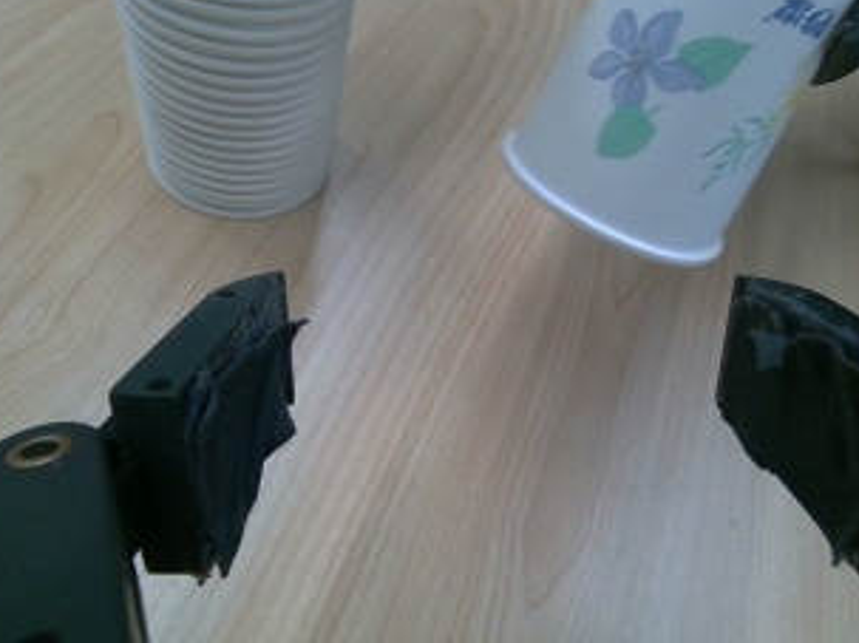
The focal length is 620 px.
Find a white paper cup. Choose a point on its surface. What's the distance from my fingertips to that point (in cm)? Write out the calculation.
Where the fingertips would meet: pixel (499, 314), depth ≈ 11.2 cm
White paper cup: pixel (642, 140), depth ≈ 14.5 cm
Ahead = object depth − fingertip depth = 14.5 − 11.2 = 3.3 cm
Right of the fingertips ≈ 3.7 cm
Down from the fingertips ≈ -4.0 cm
Straight-line distance = √(ahead² + right² + down²) = √(3.3² + 3.7² + (-4.0)²) = 6.4 cm
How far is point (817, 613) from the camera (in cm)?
21.5
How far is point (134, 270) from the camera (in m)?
0.217
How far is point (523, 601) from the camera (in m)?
0.192
